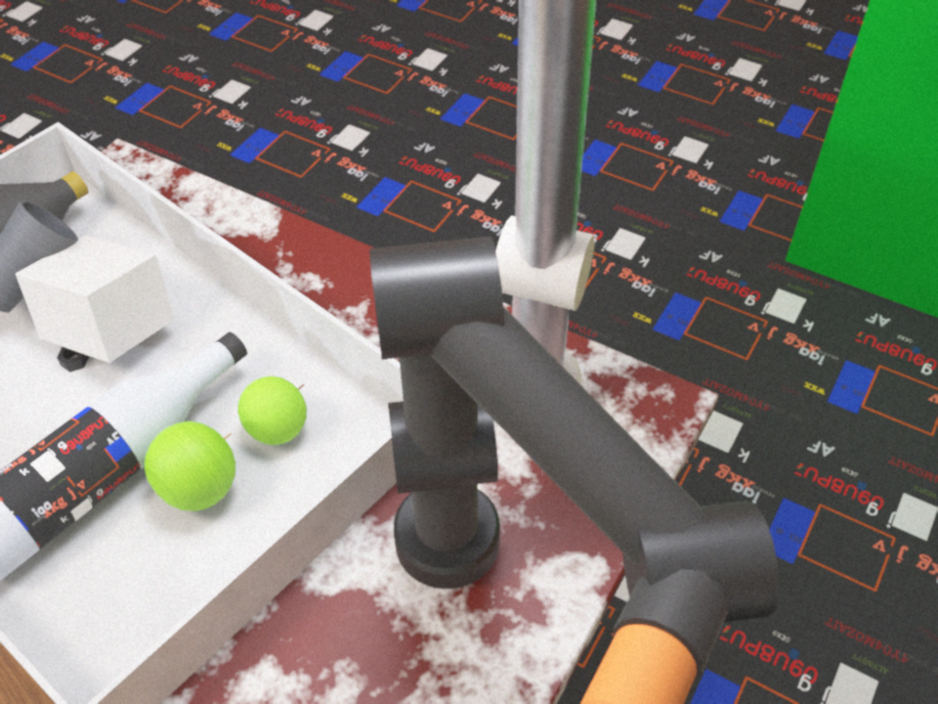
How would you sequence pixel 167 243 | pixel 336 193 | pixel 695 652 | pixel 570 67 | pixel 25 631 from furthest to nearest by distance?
1. pixel 336 193
2. pixel 167 243
3. pixel 25 631
4. pixel 570 67
5. pixel 695 652

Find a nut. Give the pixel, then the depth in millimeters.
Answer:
(71,363), 1043 millimeters

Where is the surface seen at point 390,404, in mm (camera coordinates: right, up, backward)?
(-61, -40, -791)

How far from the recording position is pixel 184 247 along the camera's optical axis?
1.149 m

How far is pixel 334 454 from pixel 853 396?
44.40 inches

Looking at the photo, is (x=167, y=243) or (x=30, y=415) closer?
(x=30, y=415)

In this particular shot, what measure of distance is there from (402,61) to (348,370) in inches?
60.68

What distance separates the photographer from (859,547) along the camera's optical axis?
1.600 m

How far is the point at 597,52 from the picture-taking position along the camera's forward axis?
7.973 ft

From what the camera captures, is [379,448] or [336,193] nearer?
[379,448]

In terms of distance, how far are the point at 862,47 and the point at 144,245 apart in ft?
3.731

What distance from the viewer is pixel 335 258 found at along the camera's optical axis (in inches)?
45.55

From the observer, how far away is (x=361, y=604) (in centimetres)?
89.2

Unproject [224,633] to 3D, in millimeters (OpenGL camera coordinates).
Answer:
(-205, -235, -859)

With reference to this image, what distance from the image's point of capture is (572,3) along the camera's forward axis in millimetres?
654

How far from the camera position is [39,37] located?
2490 mm

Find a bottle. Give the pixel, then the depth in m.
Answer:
(98, 451), 0.909 m

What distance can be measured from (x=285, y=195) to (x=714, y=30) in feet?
3.703

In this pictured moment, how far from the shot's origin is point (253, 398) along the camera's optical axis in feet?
3.119
